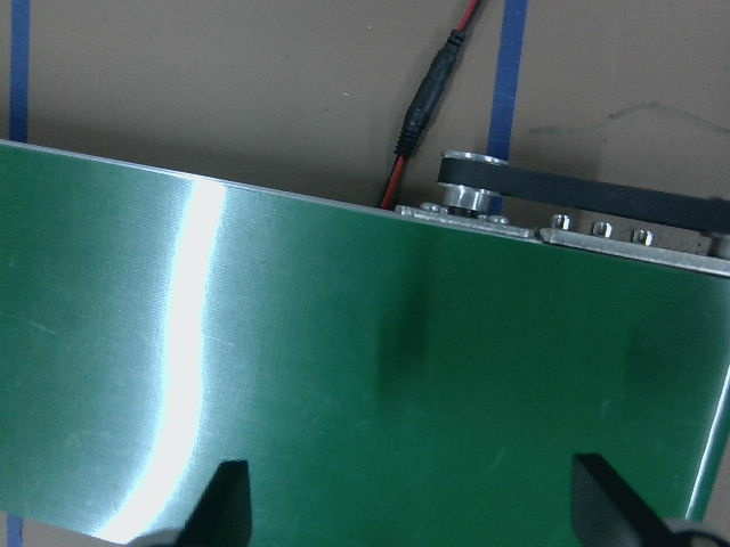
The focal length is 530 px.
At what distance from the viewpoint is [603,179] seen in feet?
0.790

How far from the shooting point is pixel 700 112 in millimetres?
233

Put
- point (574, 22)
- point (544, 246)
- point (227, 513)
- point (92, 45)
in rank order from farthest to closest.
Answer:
point (92, 45) → point (574, 22) → point (544, 246) → point (227, 513)

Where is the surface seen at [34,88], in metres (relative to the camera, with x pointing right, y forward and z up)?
(-0.171, 0.266, 0.092)

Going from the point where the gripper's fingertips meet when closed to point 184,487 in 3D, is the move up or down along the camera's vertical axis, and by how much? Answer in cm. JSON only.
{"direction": "down", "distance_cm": 2.5}

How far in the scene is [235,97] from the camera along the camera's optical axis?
25.5 centimetres

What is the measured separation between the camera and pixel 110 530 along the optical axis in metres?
0.210

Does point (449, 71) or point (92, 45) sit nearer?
point (449, 71)

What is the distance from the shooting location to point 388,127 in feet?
0.816

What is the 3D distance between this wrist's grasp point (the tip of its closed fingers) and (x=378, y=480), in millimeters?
43

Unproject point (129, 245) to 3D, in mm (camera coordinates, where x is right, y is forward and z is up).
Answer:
(-92, 199, 9)

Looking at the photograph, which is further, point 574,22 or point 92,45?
point 92,45

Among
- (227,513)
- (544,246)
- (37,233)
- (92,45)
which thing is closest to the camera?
(227,513)

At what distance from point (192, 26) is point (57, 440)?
0.195 m

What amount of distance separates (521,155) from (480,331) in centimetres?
9.8

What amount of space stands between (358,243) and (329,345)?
4.0 cm

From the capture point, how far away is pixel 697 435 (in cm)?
18.4

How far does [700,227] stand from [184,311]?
0.185 meters

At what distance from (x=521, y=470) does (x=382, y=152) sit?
0.150 metres

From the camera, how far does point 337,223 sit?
0.619 feet

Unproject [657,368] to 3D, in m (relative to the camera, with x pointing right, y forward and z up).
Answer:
(0.099, 0.182, -0.034)

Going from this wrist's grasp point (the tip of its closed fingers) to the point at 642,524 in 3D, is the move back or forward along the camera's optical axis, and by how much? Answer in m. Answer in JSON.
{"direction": "back", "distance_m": 0.050}

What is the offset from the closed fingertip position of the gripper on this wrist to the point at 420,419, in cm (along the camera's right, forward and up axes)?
(0.7, 3.4, 0.5)

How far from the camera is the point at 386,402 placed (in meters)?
0.195

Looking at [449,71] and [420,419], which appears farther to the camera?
[449,71]

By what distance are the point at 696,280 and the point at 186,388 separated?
0.187 m

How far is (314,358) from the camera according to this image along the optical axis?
0.643 ft
